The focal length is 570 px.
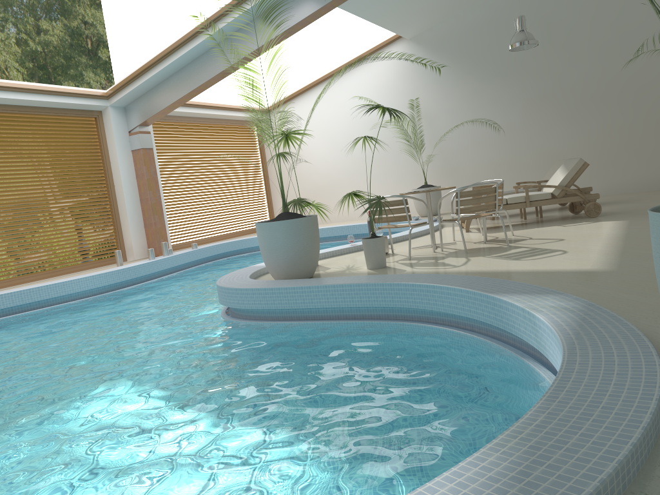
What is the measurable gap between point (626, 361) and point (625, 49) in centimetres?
1127

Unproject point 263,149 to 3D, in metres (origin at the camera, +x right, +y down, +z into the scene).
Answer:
(-1.83, -2.71, 15.87)

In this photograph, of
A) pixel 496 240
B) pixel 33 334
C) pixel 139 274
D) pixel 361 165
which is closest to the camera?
pixel 33 334

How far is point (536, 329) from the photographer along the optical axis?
3.09 metres

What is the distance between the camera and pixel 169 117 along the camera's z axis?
42.0 feet

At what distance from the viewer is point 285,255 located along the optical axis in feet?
18.8

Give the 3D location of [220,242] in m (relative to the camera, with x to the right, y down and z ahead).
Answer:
(-2.38, -0.12, 12.44)

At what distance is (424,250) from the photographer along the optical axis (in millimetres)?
6999

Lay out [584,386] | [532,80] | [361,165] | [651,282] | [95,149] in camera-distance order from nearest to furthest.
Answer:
[584,386]
[651,282]
[95,149]
[532,80]
[361,165]

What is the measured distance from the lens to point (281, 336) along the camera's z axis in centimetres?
471

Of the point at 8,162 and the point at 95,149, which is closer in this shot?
the point at 8,162

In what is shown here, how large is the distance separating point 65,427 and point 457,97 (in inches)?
462

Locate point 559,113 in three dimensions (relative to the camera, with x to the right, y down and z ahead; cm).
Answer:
(488, -285, 1218)

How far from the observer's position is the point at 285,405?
10.4ft

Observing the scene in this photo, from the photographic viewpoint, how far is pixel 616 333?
2560mm

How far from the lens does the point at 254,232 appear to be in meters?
15.3

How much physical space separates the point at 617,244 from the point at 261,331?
11.4ft

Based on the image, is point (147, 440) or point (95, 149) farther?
point (95, 149)

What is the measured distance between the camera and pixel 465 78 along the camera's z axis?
1301 centimetres

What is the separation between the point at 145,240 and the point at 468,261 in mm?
7896

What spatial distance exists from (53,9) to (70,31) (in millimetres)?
877

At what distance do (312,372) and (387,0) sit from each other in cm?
913

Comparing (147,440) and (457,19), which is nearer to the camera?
(147,440)
